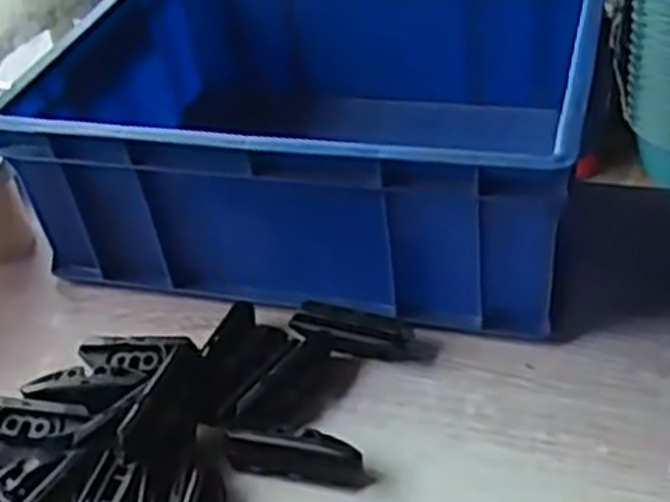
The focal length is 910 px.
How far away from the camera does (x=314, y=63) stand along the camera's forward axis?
0.74 metres

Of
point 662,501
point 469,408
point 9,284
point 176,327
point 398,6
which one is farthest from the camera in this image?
point 398,6

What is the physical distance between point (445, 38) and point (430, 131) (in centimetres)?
8.7

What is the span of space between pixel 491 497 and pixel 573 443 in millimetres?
54

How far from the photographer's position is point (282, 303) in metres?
0.55

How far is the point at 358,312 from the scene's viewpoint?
1.722 feet

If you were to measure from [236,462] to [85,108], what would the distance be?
0.887 ft

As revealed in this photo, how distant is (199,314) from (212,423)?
0.10 metres

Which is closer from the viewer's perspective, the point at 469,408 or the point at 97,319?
the point at 469,408

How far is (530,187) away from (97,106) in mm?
319

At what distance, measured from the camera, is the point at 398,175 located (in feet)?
1.50

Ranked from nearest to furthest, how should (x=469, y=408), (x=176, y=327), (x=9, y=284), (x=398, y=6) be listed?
(x=469, y=408), (x=176, y=327), (x=9, y=284), (x=398, y=6)

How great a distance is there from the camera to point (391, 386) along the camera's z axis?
50.2 centimetres

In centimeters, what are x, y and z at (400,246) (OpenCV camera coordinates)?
(3.6, -0.3, 49.4)

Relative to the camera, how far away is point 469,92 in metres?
0.70

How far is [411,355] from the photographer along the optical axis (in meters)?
0.51

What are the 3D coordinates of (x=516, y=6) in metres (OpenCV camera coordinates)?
(0.132, -0.177, 0.649)

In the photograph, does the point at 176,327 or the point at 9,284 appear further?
the point at 9,284

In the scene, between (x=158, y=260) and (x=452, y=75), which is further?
(x=452, y=75)

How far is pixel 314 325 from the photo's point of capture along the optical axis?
20.83 inches

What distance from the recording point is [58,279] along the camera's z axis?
23.79 inches

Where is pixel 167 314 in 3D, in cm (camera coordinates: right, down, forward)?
(-10.4, 3.9, 56.4)

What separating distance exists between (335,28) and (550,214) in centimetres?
32.0
